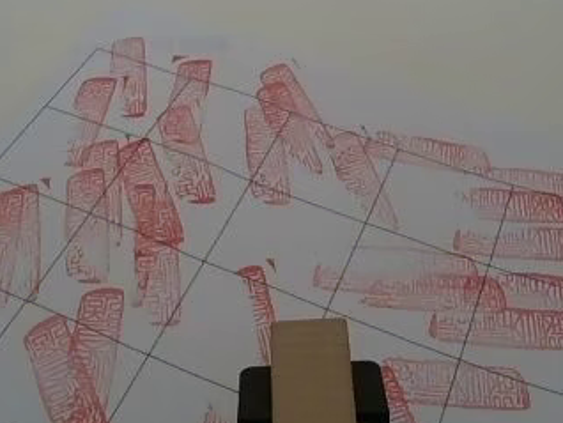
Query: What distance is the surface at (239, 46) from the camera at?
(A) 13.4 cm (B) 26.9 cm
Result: B
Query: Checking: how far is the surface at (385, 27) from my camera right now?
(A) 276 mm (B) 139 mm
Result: A
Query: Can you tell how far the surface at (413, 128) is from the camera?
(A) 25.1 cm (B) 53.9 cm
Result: A
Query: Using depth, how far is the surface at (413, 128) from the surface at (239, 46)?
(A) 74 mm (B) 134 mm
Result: A
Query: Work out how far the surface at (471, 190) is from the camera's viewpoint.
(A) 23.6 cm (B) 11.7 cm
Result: A
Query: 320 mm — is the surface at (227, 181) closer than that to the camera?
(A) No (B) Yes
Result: B
